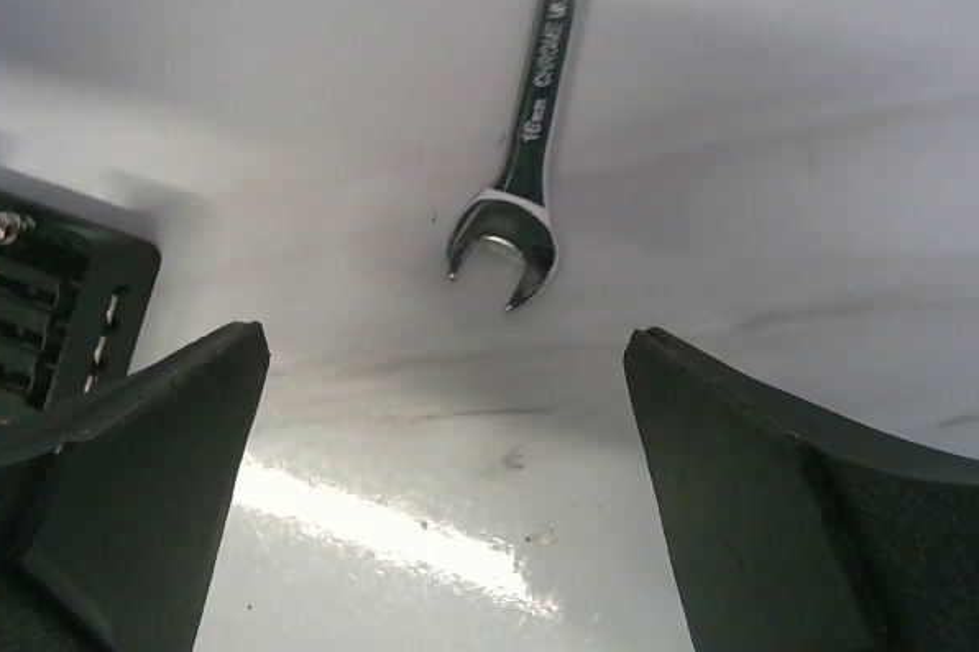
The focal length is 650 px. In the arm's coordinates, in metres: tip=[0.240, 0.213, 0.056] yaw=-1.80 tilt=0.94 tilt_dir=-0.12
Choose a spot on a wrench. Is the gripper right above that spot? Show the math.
Wrench: pixel (536, 78)
Spot straight below the gripper: (462, 330)
Offset right in the image ≈ 0.023 m
Offset up in the image ≈ 0.073 m
Image right, in the arm's axes = (cos(yaw), sin(yaw)) = (cos(-1.80), sin(-1.80)) = (-0.227, -0.974)
Image up, in the arm's axes = (-sin(yaw), cos(yaw)) = (0.974, -0.227)
Move = offset right · image right + offset up · image up = 0.023 · (-0.227, -0.974) + 0.073 · (0.974, -0.227) = (0.066, -0.039) m
Target = tip + move = (0.240, 0.213) + (0.066, -0.039) = (0.306, 0.174) m
Distance to move = √(0.066² + (-0.039)²) = 0.077 m
Lined up (within 0.02 m)? 0.077 ≥ 0.02, so no
